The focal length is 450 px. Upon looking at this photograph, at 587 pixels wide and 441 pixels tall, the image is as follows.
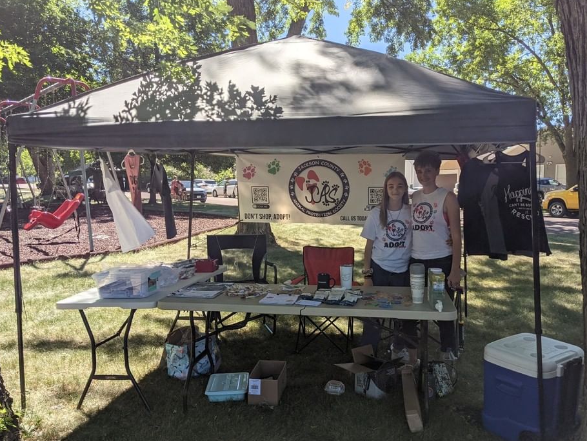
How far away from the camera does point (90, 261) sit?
7832 millimetres

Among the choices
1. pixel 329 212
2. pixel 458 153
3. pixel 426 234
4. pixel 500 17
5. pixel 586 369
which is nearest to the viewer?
pixel 586 369

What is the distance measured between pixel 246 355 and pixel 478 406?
1.99 meters

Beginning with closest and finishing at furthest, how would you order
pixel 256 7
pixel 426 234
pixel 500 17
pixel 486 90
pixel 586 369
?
pixel 586 369 < pixel 486 90 < pixel 426 234 < pixel 256 7 < pixel 500 17

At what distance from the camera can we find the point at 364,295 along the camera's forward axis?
3.15m

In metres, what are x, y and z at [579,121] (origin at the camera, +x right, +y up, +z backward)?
(1.41, 0.49, -2.15)

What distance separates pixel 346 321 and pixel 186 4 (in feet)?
11.4

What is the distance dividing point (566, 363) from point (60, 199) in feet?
68.9

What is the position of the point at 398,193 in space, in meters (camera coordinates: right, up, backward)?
(0.81, 0.21, -3.43)

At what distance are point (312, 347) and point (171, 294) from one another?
61.9 inches

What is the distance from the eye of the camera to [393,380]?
3.30 meters

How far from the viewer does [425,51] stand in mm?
18816

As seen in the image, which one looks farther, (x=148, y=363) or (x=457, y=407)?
(x=148, y=363)

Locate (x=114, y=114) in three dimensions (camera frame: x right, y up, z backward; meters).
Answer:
(-1.17, 0.69, -3.00)

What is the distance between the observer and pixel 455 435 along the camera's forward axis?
2.70 m

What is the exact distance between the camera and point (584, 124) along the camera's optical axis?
2.12 m

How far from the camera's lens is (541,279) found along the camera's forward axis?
6.47 metres

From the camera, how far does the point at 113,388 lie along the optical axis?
3.44 meters

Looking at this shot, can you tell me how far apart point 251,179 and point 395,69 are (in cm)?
282

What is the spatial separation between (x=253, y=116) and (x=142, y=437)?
6.89 ft

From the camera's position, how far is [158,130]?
2855mm

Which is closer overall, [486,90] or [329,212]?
[486,90]
